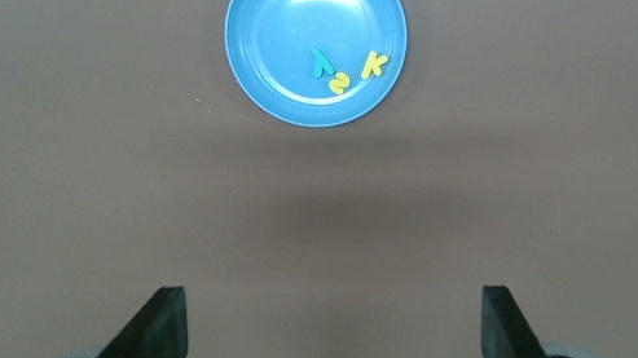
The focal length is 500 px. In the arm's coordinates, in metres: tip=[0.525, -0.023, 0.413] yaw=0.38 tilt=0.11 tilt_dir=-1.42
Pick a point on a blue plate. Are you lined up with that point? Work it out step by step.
Blue plate: pixel (316, 25)
Where the gripper would land: (367, 91)
Error right in the image ≈ -0.056 m
Error up in the image ≈ 0.075 m
Image right, in the arm's axes = (cos(yaw), sin(yaw)) = (cos(0.38), sin(0.38)) = (0.929, 0.371)
Image up, in the arm's axes = (-sin(yaw), cos(yaw)) = (-0.371, 0.929)
Move = error right × image right + error up × image up = -0.056 × (0.929, 0.371) + 0.075 × (-0.371, 0.929) = (-0.080, 0.049) m
New position = tip + move = (0.525, -0.023) + (-0.080, 0.049) = (0.445, 0.026) m
Distance to move = √((-0.080)² + 0.049²) = 0.094 m
Lined up (within 0.02 m)? 0.094 ≥ 0.02, so no
